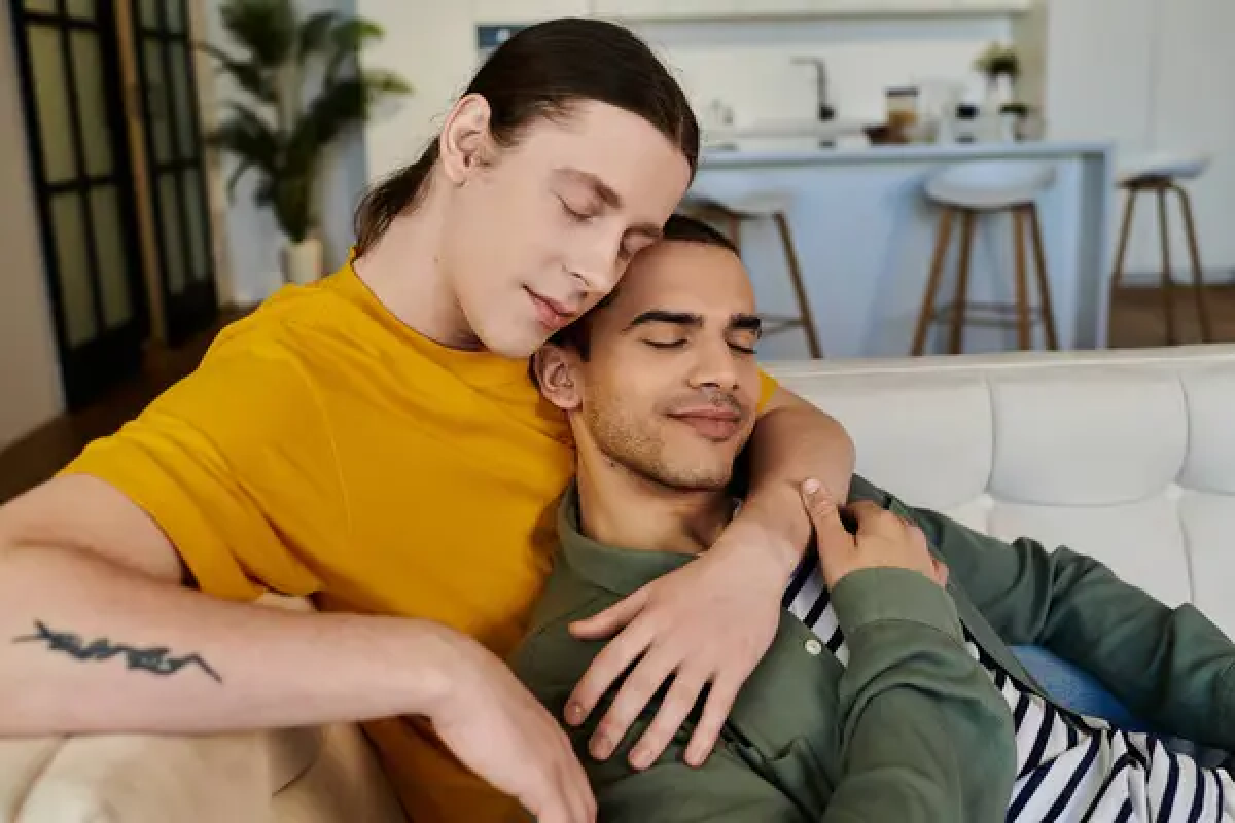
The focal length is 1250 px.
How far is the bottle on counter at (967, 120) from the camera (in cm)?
509.8
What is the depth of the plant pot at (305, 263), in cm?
680.5
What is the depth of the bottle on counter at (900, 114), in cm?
521.3
